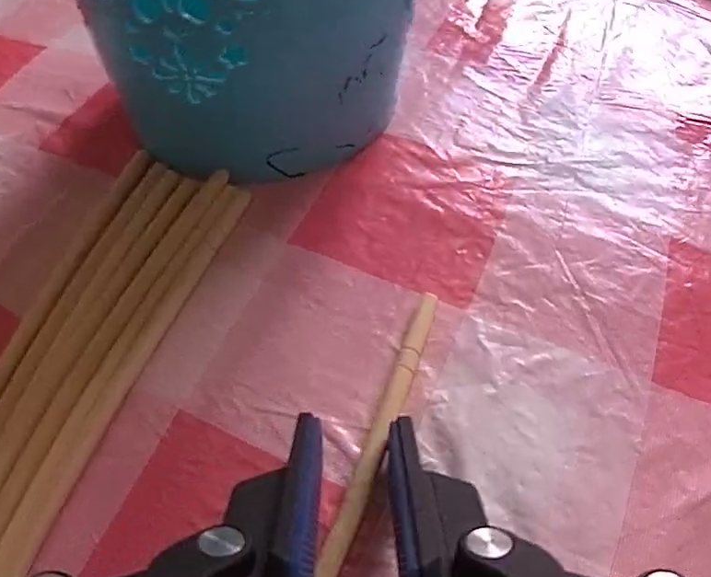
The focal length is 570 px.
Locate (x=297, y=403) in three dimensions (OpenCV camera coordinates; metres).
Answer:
(-0.014, 0.028, 0.136)

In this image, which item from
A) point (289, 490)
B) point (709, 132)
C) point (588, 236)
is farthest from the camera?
point (709, 132)

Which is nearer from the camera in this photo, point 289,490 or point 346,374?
point 289,490

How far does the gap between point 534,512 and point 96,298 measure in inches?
5.08

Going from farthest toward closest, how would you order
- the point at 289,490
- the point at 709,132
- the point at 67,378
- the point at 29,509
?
the point at 709,132 > the point at 67,378 > the point at 29,509 > the point at 289,490

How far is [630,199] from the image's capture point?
17.8cm

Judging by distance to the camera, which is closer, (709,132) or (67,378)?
(67,378)

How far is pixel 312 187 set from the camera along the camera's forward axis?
0.580 feet

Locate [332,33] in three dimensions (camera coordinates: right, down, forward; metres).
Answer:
(-0.006, -0.066, 0.137)

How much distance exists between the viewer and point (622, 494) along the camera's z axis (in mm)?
122

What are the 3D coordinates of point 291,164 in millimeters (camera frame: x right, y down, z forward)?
(-20, -39, 173)

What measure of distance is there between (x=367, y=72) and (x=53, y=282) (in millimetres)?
112

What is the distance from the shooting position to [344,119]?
6.58 inches

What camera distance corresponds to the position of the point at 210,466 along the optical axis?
0.127m

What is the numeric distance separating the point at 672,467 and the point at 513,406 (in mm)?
47

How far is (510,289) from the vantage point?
0.513 feet

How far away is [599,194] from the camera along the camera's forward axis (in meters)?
0.178

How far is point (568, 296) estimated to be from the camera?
0.155 metres

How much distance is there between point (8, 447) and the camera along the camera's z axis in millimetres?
123

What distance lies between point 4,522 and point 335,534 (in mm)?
83

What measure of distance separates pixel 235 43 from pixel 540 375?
0.377ft

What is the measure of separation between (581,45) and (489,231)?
0.426 feet

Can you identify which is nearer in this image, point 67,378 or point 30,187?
point 67,378
